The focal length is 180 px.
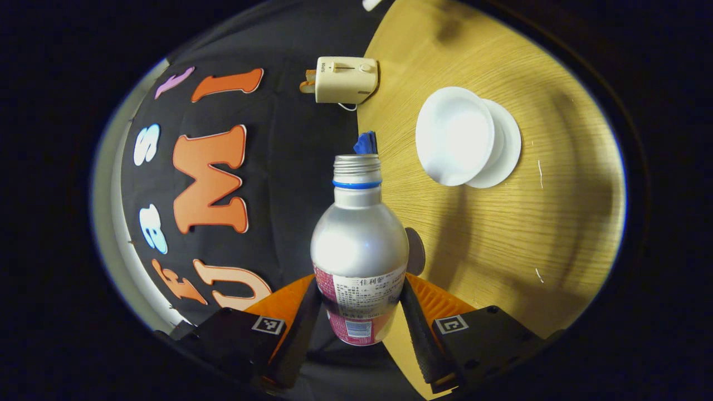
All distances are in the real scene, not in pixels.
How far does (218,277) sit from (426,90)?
770 millimetres

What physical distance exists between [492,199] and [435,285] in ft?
0.283

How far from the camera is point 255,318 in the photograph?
0.199ft

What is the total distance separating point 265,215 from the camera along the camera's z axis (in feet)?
1.513

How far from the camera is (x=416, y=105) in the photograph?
218mm

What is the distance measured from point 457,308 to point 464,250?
84 millimetres

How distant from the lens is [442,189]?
7.00 inches

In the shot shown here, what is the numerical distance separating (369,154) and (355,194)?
0.96 inches

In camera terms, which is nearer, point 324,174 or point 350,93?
point 350,93

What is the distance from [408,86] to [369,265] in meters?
0.308

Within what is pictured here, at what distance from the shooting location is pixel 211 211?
0.403 meters

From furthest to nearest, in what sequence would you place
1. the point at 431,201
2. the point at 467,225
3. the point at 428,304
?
the point at 431,201
the point at 467,225
the point at 428,304

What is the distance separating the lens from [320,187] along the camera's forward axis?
51.0cm

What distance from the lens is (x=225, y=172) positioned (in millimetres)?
409

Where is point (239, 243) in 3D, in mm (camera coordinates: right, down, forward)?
(-352, 136, 442)

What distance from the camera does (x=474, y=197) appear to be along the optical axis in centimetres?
13.0

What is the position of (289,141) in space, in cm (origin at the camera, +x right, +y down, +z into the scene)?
(-20.1, -21.3, 48.3)

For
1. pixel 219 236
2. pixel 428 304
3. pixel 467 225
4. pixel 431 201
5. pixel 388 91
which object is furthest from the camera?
pixel 219 236

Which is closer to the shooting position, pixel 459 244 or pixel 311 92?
pixel 459 244

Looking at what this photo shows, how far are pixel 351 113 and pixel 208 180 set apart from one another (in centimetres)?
51.7

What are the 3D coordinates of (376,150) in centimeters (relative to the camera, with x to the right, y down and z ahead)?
(4.7, -13.9, 39.6)

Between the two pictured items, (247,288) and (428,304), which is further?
(247,288)

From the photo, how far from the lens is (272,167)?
462 millimetres
